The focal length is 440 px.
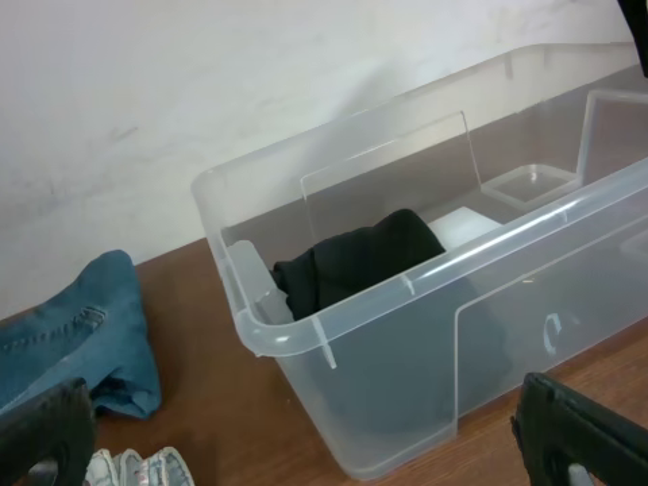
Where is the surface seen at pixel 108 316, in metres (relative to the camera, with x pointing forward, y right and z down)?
(0.402, -0.202, 0.069)

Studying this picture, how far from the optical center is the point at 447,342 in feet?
0.766

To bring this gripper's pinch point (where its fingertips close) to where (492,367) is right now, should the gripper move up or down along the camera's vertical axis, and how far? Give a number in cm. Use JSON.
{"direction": "down", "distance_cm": 4.1}

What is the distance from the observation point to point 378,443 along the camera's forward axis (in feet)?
0.817

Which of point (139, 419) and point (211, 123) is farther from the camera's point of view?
point (211, 123)

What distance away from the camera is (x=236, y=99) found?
565mm

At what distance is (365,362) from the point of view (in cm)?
21.5

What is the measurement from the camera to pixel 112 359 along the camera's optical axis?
1.114 feet

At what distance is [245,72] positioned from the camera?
1.820 ft

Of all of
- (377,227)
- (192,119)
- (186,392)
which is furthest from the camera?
(192,119)

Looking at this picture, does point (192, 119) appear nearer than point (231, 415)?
No

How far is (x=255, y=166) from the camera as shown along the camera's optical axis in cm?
42.5

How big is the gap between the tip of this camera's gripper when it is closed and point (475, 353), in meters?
0.181

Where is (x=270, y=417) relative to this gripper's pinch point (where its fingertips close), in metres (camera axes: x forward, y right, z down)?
(0.221, -0.035, 0.093)

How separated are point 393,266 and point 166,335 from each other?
24.2cm

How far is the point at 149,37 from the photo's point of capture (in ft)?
1.658

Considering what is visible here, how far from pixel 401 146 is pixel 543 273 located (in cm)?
26.1

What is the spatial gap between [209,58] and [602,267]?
1.560 ft

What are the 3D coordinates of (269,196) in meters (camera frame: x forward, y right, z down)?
(0.444, -0.056, -0.047)

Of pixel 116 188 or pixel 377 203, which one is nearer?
pixel 377 203

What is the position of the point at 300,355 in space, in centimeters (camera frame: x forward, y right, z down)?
(19.6, -1.1, 5.1)

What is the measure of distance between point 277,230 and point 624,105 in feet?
1.124

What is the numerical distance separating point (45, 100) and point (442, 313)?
0.513 meters

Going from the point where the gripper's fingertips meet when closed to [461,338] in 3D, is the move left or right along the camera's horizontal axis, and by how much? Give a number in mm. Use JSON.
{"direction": "right", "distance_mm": 78}

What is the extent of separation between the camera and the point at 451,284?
21.5cm

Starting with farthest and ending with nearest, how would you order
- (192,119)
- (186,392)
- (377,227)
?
(192,119)
(377,227)
(186,392)

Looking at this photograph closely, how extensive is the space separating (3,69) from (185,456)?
0.463m
